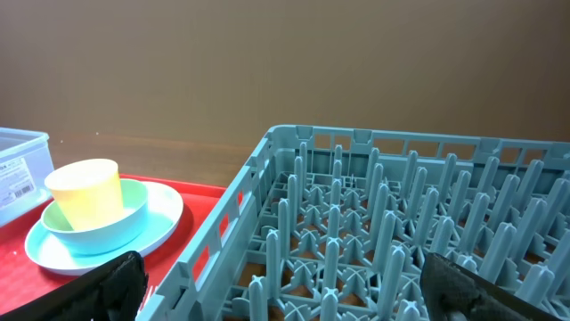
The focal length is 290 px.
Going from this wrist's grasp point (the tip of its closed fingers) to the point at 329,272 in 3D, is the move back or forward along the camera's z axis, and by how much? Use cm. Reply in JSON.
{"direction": "forward", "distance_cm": 16.3}

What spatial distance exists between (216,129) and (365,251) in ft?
1.46

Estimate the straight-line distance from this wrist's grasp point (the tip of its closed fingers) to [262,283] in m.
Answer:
0.12

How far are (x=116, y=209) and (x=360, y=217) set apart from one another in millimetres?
317

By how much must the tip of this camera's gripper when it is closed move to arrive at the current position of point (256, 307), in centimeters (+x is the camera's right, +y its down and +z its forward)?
(-1.8, 7.2, 11.4)

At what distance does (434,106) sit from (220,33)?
0.44 metres

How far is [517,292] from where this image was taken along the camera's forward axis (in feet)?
0.76

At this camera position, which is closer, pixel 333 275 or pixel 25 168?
pixel 333 275

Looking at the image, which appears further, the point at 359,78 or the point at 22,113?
the point at 22,113

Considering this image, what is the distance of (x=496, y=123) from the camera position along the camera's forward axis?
0.54 meters

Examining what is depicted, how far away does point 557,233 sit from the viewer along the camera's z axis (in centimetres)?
35.9

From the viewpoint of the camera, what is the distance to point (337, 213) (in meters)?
0.34

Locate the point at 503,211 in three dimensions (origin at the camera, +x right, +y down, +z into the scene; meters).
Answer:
(0.277, 0.065, 0.358)

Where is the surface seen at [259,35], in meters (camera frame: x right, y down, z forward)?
(-0.044, -0.242, 0.561)

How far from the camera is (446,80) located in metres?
0.53

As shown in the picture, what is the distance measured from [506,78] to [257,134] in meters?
0.48

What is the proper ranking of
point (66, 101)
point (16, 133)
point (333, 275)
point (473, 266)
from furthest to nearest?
point (66, 101), point (16, 133), point (473, 266), point (333, 275)

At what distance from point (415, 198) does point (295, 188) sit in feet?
0.55

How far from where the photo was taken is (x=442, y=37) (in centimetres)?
50.0

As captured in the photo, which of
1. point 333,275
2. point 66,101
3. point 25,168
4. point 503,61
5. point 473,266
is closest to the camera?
point 333,275

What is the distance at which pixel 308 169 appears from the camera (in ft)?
1.65

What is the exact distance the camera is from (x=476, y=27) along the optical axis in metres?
0.48

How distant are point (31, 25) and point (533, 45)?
3.323 feet

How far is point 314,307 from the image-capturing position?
27.4cm

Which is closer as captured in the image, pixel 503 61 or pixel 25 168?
pixel 25 168

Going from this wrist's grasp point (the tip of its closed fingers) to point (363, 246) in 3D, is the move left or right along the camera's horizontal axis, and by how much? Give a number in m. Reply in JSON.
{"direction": "right", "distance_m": 0.097}

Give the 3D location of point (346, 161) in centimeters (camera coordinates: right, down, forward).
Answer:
(10.8, 0.4, 48.4)
